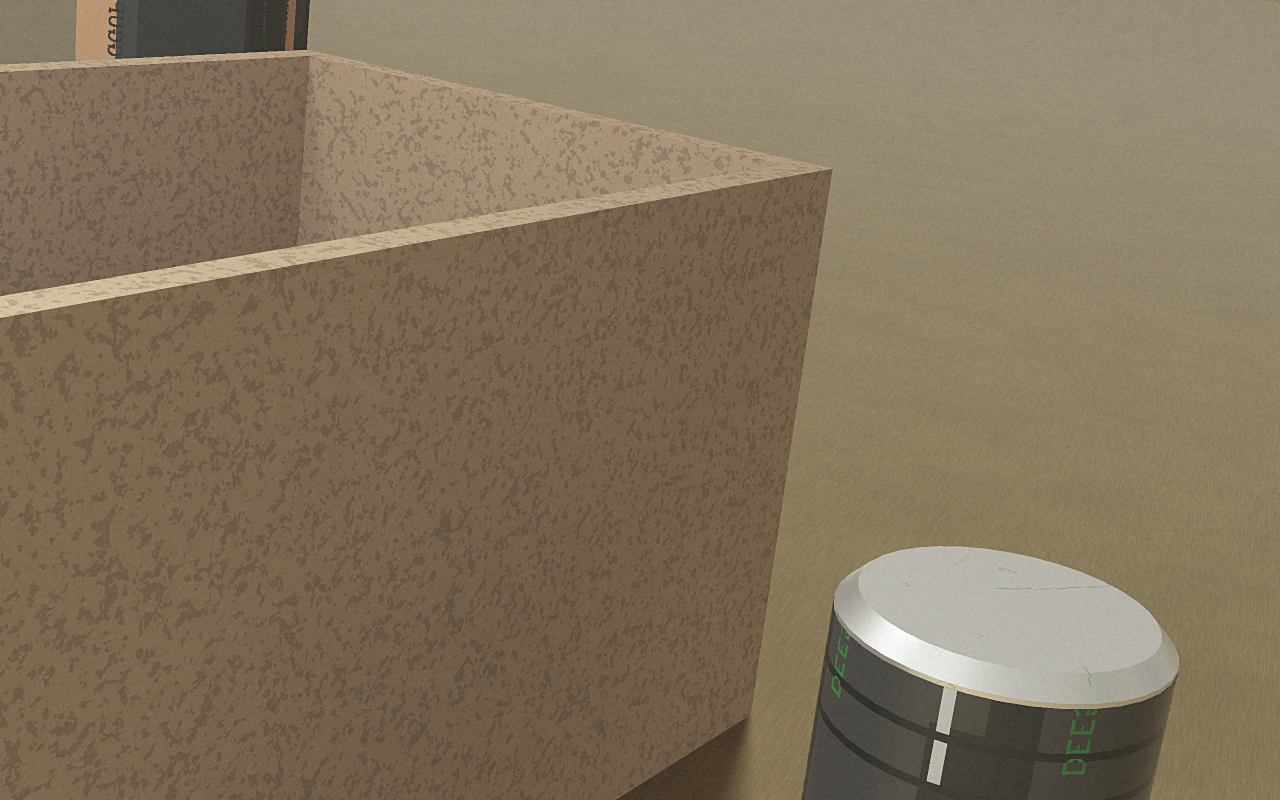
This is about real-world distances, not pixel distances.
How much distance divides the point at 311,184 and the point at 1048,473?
37.5cm

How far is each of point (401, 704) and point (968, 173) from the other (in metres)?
1.244

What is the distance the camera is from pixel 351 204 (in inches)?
24.06

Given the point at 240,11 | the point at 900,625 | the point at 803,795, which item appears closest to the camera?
the point at 900,625

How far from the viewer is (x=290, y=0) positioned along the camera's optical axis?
783 mm

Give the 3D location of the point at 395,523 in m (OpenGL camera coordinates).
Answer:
(-0.052, -0.026, -0.397)

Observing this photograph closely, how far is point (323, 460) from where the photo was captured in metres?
0.371

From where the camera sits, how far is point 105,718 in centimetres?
33.9

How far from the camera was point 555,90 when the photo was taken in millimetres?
1763

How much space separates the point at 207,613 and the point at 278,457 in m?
0.032

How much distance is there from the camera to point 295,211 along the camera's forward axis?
0.623 m

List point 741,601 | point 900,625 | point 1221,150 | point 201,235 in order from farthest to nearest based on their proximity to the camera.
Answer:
point 1221,150, point 201,235, point 741,601, point 900,625

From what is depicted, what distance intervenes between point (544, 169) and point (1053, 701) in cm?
28.5

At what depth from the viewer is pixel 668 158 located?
1.768ft

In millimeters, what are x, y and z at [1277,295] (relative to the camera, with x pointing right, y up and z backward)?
(429, 70, -1257)

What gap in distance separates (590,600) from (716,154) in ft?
0.451

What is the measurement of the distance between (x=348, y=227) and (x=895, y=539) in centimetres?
25.4

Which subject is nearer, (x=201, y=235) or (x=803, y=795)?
(x=803, y=795)

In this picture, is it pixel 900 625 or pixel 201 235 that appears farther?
pixel 201 235

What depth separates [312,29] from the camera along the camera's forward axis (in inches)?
77.76

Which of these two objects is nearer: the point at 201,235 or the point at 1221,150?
the point at 201,235

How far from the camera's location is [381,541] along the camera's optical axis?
1.293 ft

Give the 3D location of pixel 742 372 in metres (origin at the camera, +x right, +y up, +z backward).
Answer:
(0.028, 0.007, -0.508)
